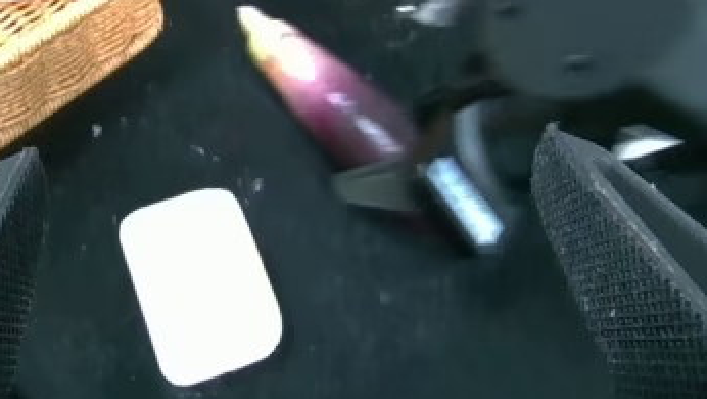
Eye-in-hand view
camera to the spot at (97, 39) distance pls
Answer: Depth: 0.317 meters.
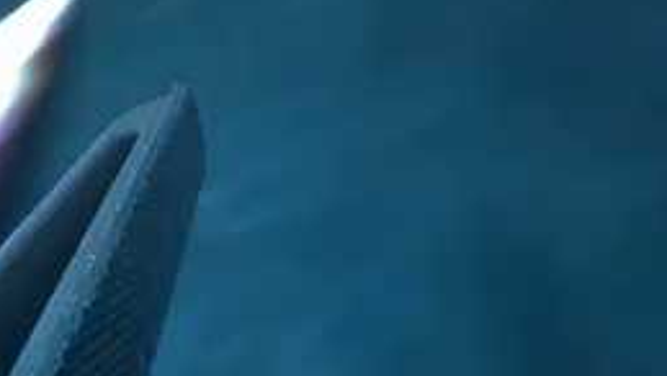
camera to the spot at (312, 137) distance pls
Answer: Depth: 0.219 meters.
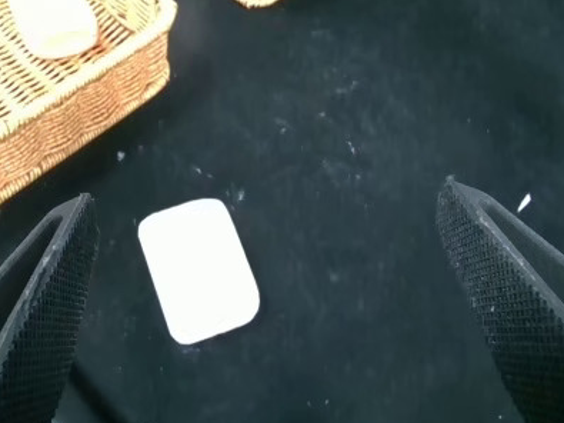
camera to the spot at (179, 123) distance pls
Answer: Depth: 0.343 meters.
